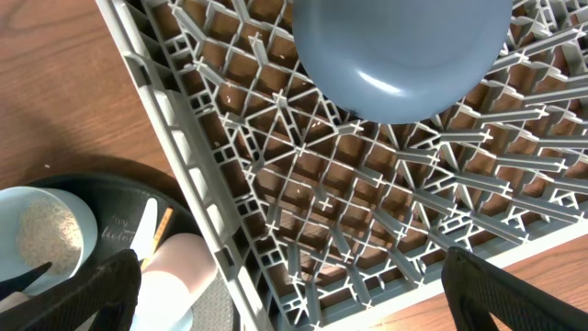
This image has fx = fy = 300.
1. How far does the bowl near <397, 55> sit from the gripper fingertips?
A) 40.9 centimeters
B) 78.6 centimeters
C) 21.2 centimeters
D) 11.0 centimeters
C
